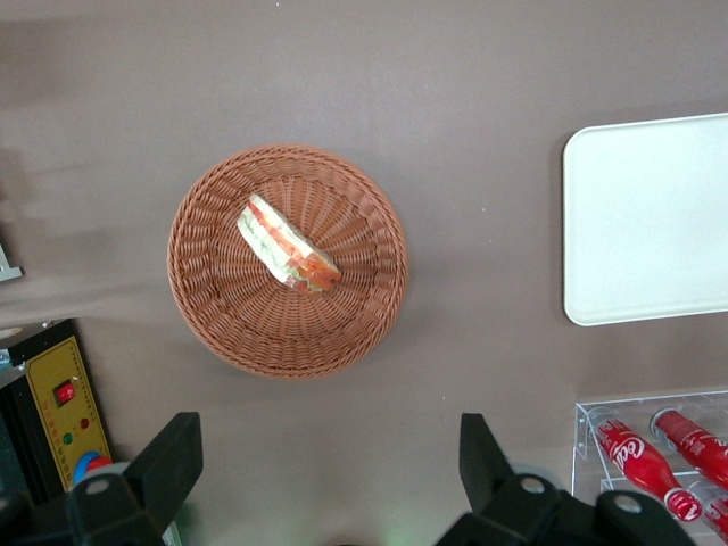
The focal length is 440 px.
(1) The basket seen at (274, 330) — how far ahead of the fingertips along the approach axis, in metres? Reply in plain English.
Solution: Counting only the direction the gripper points, the basket seen at (274, 330) is ahead of the jaw tips by 0.426 m.
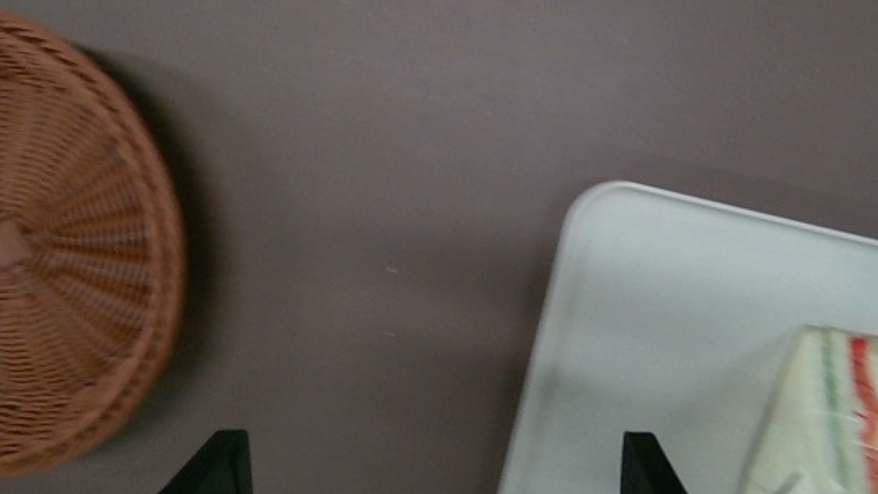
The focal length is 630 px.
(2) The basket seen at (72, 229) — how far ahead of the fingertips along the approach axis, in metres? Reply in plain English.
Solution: Counting only the direction the gripper points, the basket seen at (72, 229) is ahead of the jaw tips by 0.260 m.
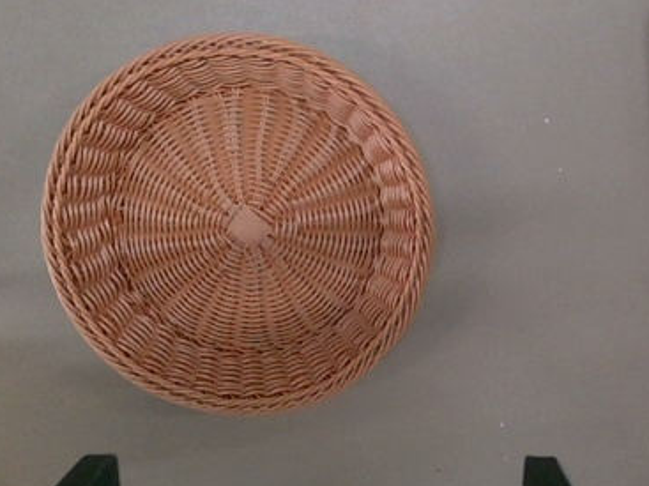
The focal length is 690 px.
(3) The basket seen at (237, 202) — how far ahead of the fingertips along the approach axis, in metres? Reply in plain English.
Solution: Counting only the direction the gripper points, the basket seen at (237, 202) is ahead of the jaw tips by 0.399 m.
